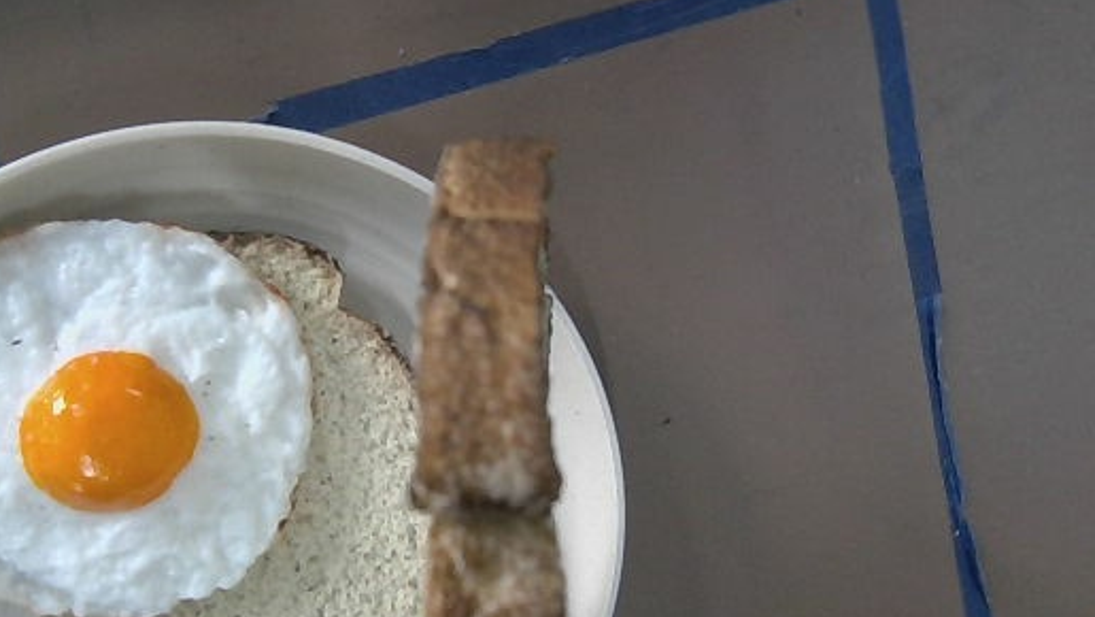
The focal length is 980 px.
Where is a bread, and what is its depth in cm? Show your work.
Pixel: (485, 479)
Opposite edges: (416, 504), (556, 500)
Apparent size = sqrt((556 - 416)^2 + (504 - 500)^2) = 140 px
Real size ≈ 1.7 cm
Distance from the camera = focal length * real size / apparent size = 980 * 1.7 / 140 = 11.9 cm
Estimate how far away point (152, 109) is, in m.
0.234
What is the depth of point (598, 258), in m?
0.269
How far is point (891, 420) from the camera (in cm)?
30.2
